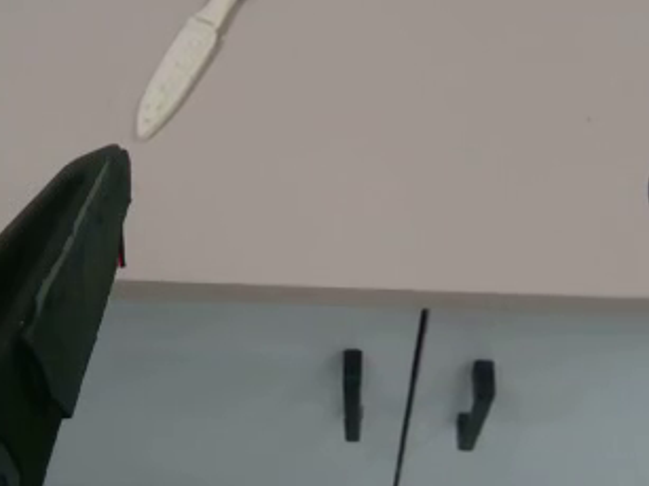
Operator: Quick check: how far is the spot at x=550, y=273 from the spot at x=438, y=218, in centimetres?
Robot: ~6.9 centimetres.
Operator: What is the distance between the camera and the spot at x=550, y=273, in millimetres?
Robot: ~374 millimetres.
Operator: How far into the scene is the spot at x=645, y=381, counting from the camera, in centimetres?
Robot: ~43.3 centimetres.
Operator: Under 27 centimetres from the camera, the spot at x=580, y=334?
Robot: No.
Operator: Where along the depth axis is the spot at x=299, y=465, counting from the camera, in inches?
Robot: ~23.3 inches.
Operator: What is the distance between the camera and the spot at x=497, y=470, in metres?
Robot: ~0.571 metres.
